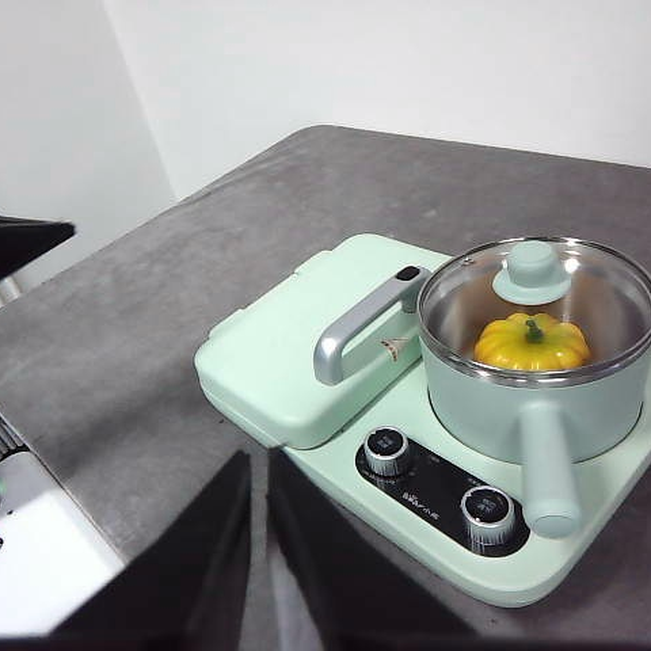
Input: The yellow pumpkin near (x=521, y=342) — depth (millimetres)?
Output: From the viewpoint of this photo, the yellow pumpkin near (x=521, y=342) is 461 mm away.
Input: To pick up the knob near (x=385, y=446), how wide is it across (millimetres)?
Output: The width of the knob near (x=385, y=446) is 32 mm.
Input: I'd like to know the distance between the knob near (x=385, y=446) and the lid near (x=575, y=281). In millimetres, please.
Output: distance from the knob near (x=385, y=446) to the lid near (x=575, y=281) is roughly 188 mm
